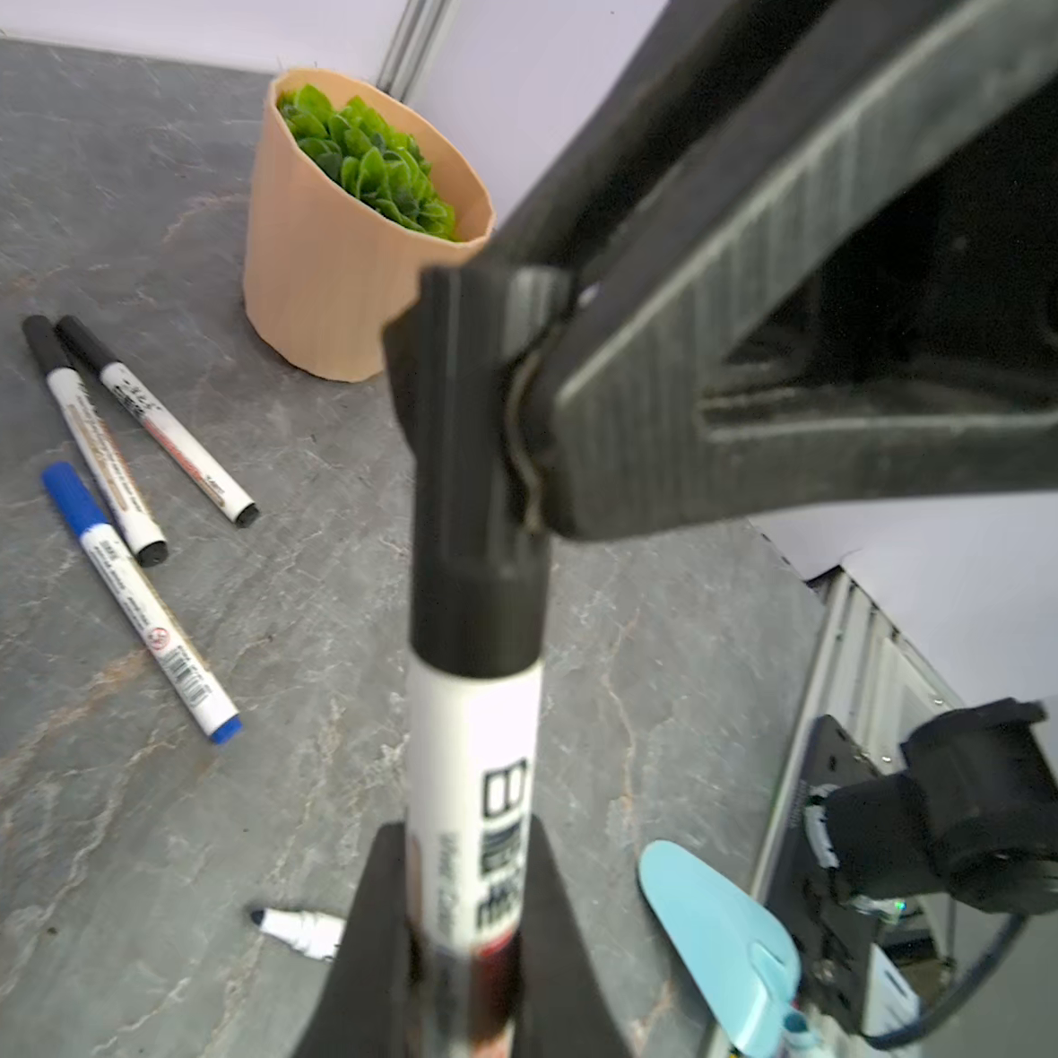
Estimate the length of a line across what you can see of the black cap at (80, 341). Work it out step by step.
Actual size ≈ 3.3 cm
Edge pixels: (58, 320), (106, 366)
Size in pixels = √((106 - 58)² + (366 - 320)²) = 66 px
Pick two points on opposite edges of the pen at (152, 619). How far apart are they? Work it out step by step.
Actual size ≈ 13.8 cm
Edge pixels: (51, 465), (230, 736)
Size in pixels = √((230 - 51)² + (736 - 465)²) = 325 px
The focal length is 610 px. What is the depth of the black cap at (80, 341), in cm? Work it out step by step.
Distance = focal length × actual size / size in pixels = 610 × 3.3 / 66 = 30.5 cm
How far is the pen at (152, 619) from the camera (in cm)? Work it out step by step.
Distance = focal length × actual size / size in pixels = 610 × 13.8 / 325 = 25.9 cm
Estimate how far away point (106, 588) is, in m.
0.264
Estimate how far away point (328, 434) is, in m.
0.374
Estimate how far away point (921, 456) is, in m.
0.062
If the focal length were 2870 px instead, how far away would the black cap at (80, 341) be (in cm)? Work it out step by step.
Distance = focal length × actual size / size in pixels = 2870 × 3.3 / 66 = 143.5 cm
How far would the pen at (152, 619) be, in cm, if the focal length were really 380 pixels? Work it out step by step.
Distance = focal length × actual size / size in pixels = 380 × 13.8 / 325 = 16.1 cm
